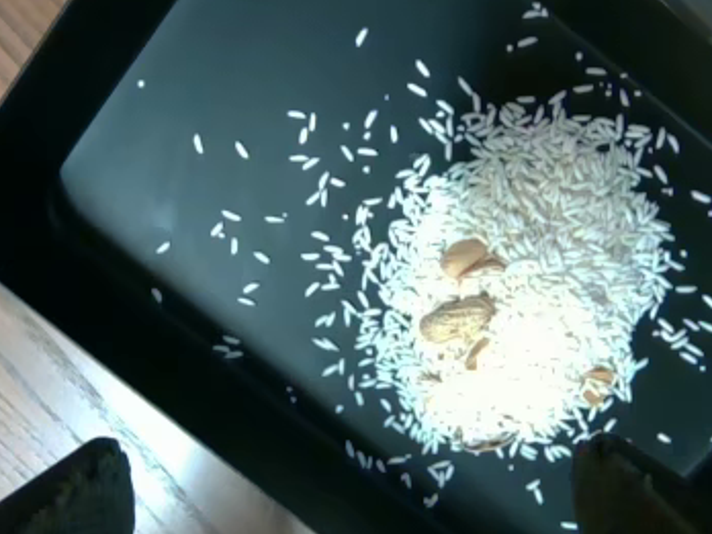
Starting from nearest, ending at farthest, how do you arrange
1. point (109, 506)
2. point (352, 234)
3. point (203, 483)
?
point (109, 506)
point (352, 234)
point (203, 483)

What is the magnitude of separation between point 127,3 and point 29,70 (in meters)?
0.040

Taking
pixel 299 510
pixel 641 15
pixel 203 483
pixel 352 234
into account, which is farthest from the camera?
pixel 203 483

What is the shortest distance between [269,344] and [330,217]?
0.052 meters

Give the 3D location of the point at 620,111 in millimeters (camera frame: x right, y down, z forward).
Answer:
(89, -52, 221)

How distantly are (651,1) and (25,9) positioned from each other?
208mm

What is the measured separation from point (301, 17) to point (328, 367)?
0.407 ft

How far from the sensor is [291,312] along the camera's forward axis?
0.795ft

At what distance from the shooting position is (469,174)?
0.227 m

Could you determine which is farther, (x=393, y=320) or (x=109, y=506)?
(x=393, y=320)

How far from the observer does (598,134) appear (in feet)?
0.730

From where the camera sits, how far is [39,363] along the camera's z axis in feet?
0.842

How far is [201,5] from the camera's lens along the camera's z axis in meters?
0.224

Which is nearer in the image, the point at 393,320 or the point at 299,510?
the point at 299,510

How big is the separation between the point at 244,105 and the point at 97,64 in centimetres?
5.0

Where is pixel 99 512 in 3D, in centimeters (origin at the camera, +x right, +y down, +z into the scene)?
(-3.3, 3.2, 8.7)

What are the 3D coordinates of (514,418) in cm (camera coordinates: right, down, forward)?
(5.7, 5.4, 24.1)

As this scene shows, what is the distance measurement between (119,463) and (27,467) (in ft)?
0.670

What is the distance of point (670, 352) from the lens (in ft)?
0.773

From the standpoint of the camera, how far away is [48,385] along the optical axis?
0.258 meters

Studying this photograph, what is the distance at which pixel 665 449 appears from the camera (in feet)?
0.796

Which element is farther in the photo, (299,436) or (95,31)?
(299,436)

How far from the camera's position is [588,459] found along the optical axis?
0.087 m
